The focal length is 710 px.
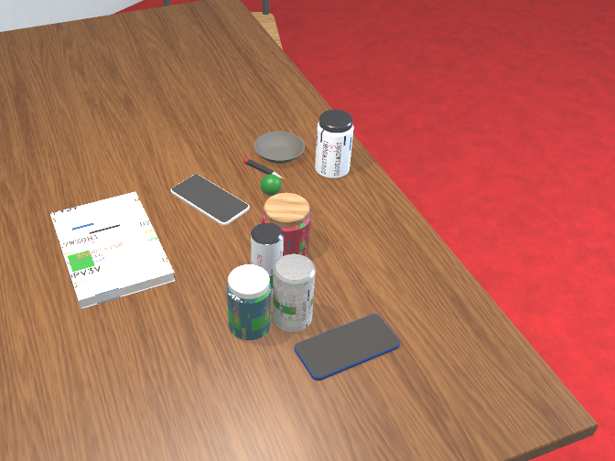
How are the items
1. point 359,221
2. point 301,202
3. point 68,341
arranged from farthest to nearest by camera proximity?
point 359,221 > point 301,202 > point 68,341

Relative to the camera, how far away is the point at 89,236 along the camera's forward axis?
1.30 metres

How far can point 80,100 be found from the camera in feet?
5.52

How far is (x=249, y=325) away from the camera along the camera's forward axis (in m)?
1.13

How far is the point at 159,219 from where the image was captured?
4.507 feet

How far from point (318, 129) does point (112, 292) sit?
0.52 meters

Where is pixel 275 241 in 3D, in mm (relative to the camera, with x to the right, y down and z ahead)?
(-51, 17, 1146)

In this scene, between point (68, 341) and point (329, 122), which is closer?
point (68, 341)

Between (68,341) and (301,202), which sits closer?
(68,341)

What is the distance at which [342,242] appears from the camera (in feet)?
4.41

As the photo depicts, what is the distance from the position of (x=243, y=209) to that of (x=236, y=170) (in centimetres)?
13.7

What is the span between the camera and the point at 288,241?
1258 millimetres

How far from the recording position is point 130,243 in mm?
1286

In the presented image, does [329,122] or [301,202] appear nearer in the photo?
[301,202]

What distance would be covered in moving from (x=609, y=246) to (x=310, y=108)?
4.565 ft

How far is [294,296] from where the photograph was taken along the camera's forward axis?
3.661ft

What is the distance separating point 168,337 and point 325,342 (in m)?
0.26

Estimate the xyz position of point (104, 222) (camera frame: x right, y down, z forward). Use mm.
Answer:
(-381, -15, 1326)

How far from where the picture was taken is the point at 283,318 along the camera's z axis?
1.16 metres

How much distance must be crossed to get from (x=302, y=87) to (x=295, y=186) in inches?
15.50

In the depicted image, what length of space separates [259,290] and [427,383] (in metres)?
0.30

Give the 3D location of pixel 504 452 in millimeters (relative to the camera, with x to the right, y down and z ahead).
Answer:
(280, 315, 1031)

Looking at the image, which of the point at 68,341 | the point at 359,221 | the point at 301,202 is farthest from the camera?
the point at 359,221
